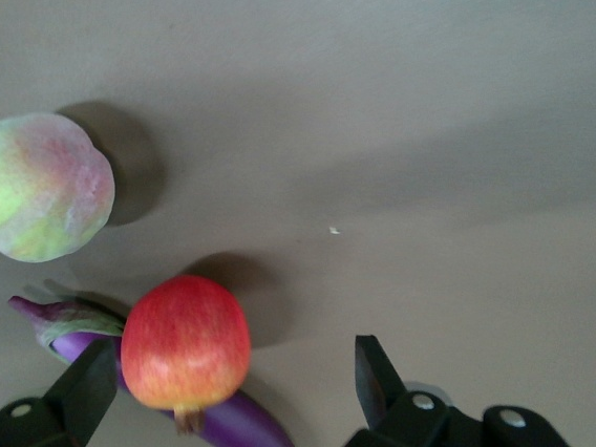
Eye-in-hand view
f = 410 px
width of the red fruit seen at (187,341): 76 mm
